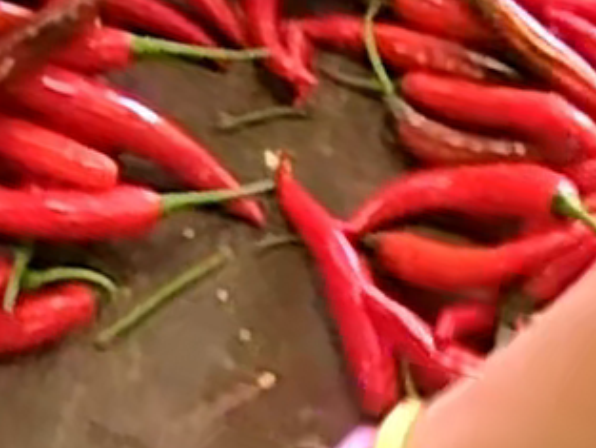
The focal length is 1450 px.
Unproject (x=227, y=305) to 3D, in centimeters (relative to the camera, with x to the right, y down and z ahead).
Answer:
(-2.9, 3.4, 60.3)

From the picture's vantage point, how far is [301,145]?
63.8cm

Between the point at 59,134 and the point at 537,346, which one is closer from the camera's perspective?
the point at 537,346

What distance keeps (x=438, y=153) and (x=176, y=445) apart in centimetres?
16.7

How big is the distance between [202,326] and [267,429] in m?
0.056

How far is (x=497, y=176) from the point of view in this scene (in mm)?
590

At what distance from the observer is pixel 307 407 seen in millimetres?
574

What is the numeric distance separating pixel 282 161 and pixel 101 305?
101 millimetres

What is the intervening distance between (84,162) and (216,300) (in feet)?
0.257

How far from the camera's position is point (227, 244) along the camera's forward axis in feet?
2.009

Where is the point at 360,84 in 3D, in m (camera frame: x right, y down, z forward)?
(0.028, -0.062, 0.652)

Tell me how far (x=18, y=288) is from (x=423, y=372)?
167 millimetres

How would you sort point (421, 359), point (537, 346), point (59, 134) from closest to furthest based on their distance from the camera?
point (537, 346) → point (421, 359) → point (59, 134)

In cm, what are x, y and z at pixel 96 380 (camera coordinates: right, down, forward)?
(-8.2, 6.4, 59.1)

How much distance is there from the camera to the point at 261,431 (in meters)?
0.572

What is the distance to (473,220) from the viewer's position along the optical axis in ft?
1.958

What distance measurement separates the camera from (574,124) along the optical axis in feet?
1.973

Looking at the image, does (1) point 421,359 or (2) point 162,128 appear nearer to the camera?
(1) point 421,359

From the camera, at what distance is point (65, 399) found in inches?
23.17

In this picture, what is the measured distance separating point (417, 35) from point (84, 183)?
0.163 metres

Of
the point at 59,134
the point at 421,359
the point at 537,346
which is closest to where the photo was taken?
the point at 537,346

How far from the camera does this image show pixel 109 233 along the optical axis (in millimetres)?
597
